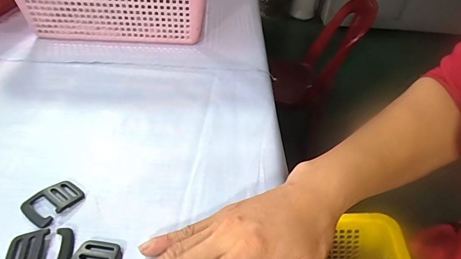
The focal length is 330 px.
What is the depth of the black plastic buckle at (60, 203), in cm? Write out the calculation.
Edge pixels: (28, 220), (74, 184)
Real size ≈ 4.8 cm
Apparent size = √((74 − 28)² + (220 − 184)²) = 58 px
Depth = focal length × real size ÷ apparent size = 330 × 4.8 ÷ 58 = 27.3 cm
